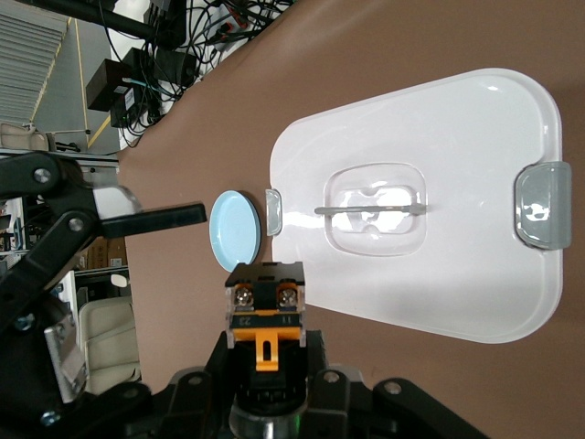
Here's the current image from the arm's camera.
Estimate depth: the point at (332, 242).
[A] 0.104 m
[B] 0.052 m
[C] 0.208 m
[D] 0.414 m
D
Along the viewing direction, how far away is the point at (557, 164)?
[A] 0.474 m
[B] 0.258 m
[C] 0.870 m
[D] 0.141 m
B
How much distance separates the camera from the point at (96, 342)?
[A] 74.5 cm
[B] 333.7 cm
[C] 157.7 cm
C
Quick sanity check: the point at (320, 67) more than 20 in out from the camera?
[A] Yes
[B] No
A
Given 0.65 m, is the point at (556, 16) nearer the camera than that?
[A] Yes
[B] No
A
